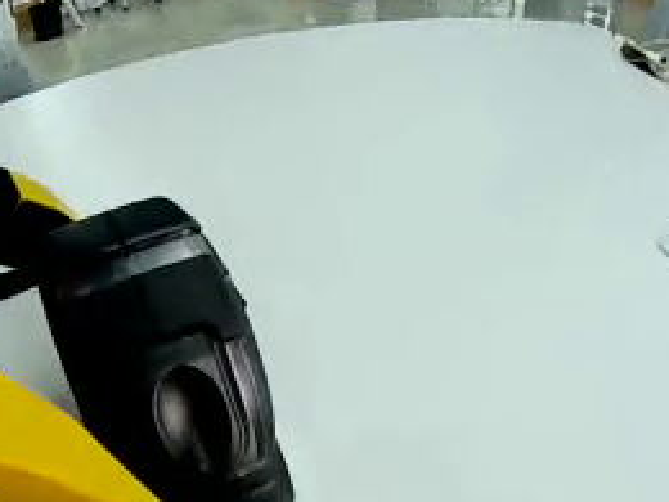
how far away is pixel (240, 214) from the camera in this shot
I'd say 27.8 centimeters.

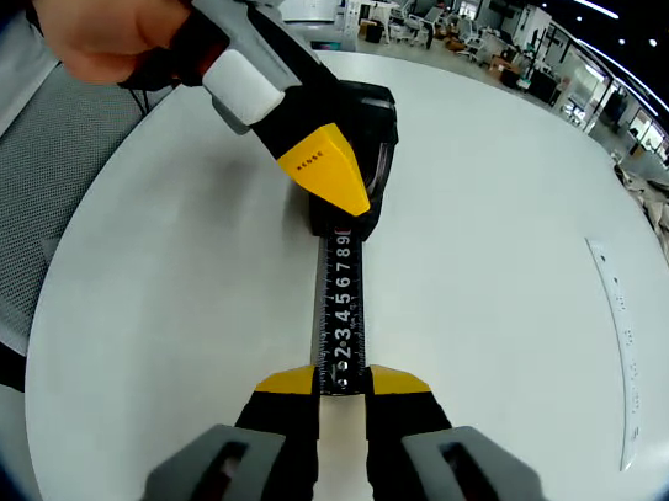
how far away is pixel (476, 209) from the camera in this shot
I'd say 19.9 centimeters.

